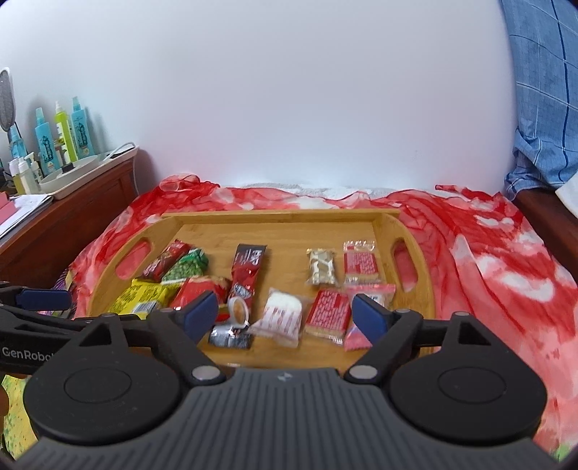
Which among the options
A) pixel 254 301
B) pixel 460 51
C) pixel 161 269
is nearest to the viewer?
pixel 254 301

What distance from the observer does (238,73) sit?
0.53 metres

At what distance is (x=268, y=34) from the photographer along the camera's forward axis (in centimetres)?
46.9

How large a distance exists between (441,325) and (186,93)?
67.7 cm

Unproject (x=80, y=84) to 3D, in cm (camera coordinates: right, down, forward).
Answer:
(-65.0, -46.0, 57.1)

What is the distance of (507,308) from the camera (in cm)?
21.4

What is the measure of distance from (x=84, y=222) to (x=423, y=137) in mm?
772

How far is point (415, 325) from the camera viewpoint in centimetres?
8.0

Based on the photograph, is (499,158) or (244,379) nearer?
(244,379)

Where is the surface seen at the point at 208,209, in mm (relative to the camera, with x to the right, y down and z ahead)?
(-145, -39, 493)

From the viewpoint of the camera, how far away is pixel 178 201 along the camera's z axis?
0.57 metres

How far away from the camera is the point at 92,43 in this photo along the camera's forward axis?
49.7 centimetres

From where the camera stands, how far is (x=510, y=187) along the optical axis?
1.518 feet

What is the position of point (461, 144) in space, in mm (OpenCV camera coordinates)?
(406, -200, 507)

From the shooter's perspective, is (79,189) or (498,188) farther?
(498,188)

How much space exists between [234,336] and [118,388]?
0.615 feet

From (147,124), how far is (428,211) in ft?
2.29

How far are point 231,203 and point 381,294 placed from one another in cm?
36.0

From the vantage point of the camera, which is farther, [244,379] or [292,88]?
[292,88]

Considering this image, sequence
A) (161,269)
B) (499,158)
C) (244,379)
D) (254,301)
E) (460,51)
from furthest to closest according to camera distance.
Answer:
(499,158), (460,51), (161,269), (254,301), (244,379)

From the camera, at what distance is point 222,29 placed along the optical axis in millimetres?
473

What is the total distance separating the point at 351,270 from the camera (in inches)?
10.92

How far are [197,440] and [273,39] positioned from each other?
2.056 ft
